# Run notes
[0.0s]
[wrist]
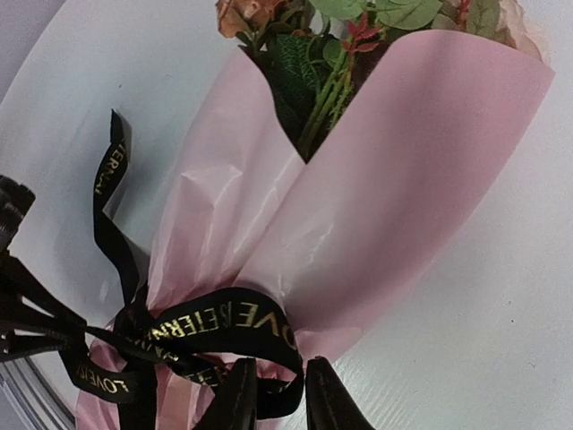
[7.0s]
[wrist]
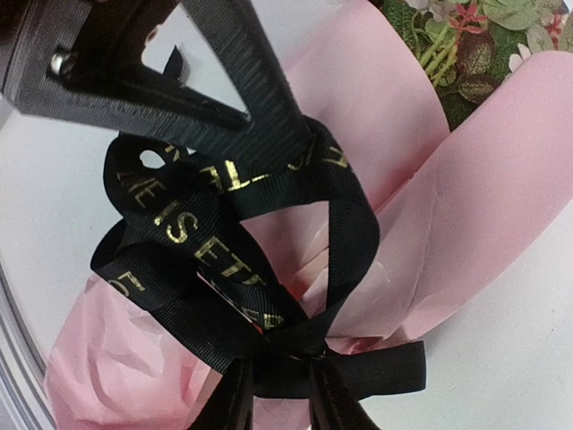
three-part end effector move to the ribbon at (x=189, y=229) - 28 mm to the left / 46 mm up / 13 mm forward
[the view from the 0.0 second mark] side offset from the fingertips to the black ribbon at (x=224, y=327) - 25 mm to the left
